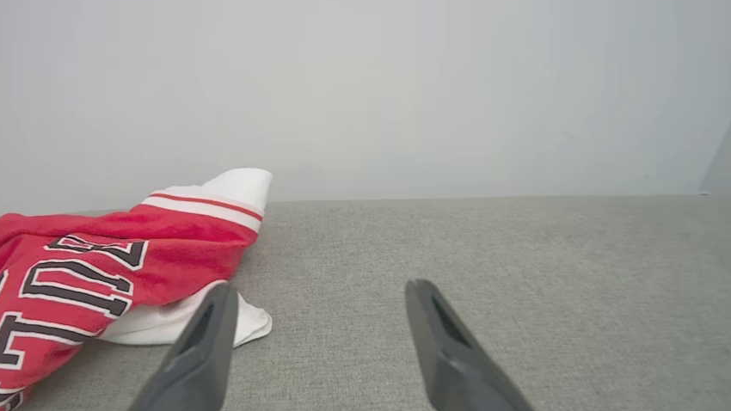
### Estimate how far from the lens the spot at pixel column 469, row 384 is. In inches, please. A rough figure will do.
approximately 3 inches

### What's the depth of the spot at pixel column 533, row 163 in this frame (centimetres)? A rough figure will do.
approximately 65 centimetres

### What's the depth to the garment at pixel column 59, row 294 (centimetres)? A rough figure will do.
approximately 20 centimetres

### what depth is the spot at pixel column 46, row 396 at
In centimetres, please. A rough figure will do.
approximately 22 centimetres

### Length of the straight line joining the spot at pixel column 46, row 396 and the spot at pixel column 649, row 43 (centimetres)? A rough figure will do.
approximately 75 centimetres

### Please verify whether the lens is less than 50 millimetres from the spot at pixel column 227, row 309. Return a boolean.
false

